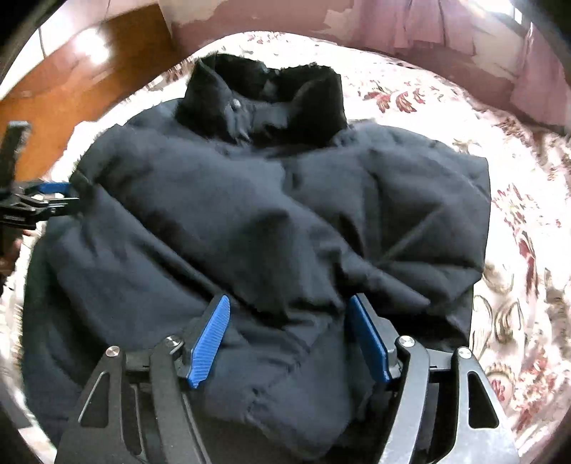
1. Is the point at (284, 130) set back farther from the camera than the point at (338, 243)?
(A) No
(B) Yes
B
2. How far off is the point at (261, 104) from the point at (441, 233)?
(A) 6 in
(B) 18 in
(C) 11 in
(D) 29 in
C
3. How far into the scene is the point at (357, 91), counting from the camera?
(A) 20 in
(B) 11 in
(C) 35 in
B
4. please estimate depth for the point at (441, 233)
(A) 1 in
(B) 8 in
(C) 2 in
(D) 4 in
D
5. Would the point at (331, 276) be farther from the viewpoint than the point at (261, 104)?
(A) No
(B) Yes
A
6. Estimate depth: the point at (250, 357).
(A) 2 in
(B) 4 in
B
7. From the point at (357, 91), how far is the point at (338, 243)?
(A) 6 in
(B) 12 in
B
